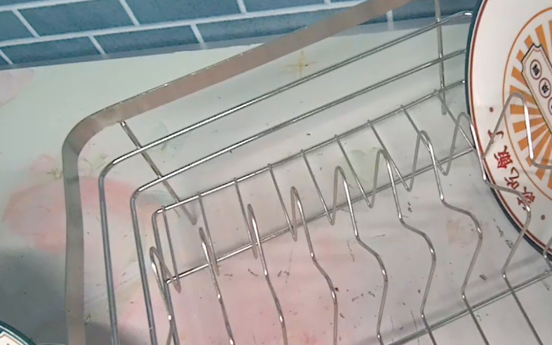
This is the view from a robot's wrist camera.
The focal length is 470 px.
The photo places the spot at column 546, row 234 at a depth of 285 mm.
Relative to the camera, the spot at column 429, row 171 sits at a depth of 377 mm.
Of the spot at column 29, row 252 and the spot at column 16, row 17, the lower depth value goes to the spot at column 29, row 252.
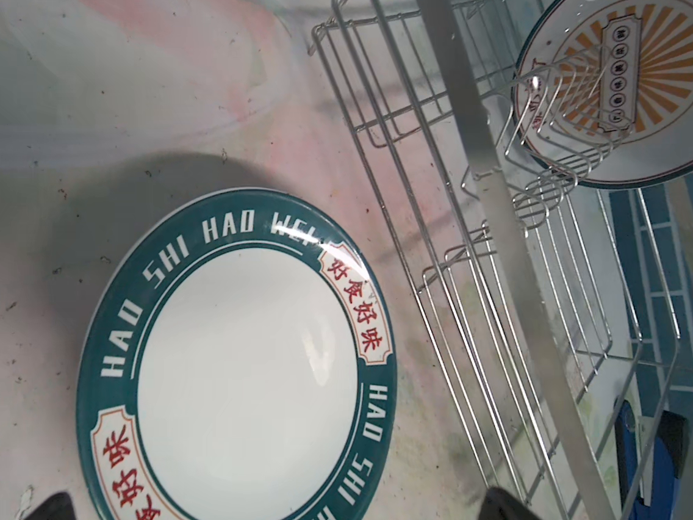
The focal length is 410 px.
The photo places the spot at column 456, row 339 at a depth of 362 mm.
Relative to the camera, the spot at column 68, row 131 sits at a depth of 175 mm.
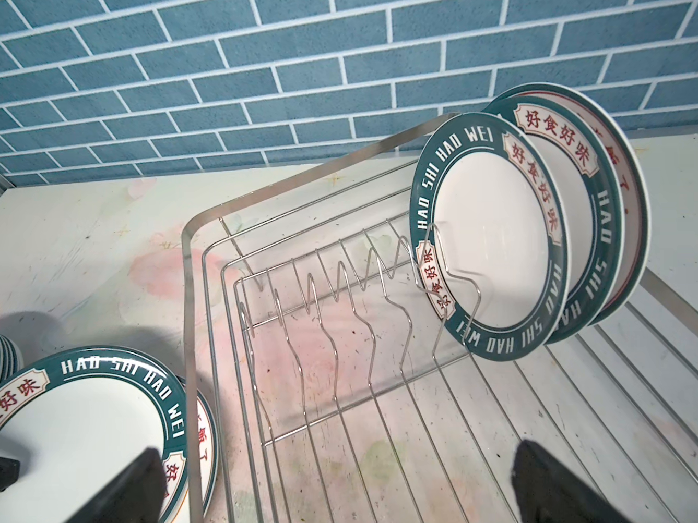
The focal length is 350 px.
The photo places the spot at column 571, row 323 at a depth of 252 mm.
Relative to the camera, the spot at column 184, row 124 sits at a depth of 544 mm.
